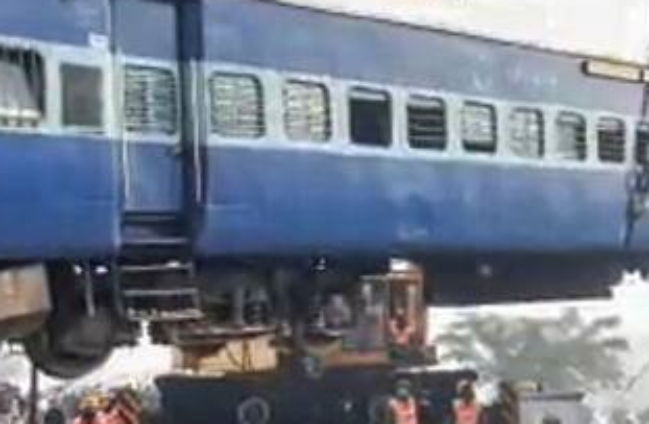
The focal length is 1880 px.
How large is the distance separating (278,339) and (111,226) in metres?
3.77

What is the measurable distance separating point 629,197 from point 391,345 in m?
3.47

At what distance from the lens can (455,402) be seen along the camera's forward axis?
20031 mm

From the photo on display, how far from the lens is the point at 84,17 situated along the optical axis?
10519 mm

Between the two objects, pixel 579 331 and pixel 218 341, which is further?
pixel 579 331

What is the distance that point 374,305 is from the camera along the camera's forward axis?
16531mm

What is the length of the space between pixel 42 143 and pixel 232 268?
8.25 ft

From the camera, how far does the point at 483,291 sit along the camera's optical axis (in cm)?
1731

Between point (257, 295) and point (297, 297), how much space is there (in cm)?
60

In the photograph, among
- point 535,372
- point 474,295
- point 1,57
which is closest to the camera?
point 1,57

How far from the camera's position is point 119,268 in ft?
36.1

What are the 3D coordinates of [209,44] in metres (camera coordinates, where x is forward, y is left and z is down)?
(11.36, 0.69, -1.01)

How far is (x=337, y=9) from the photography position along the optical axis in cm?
1261

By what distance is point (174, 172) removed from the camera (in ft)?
36.7

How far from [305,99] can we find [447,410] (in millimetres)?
8652

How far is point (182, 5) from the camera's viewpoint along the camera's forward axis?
37.1 ft

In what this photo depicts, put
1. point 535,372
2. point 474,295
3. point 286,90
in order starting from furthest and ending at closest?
1. point 535,372
2. point 474,295
3. point 286,90

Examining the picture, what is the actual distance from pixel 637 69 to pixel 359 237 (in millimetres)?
4409

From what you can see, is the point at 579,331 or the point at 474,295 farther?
the point at 579,331

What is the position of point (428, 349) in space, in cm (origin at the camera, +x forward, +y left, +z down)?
(1958, -109, 144)

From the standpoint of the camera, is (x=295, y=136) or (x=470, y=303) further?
(x=470, y=303)

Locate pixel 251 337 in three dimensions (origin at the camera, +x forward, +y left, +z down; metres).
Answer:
(13.17, 0.51, 0.88)

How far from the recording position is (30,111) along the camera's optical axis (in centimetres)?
1019
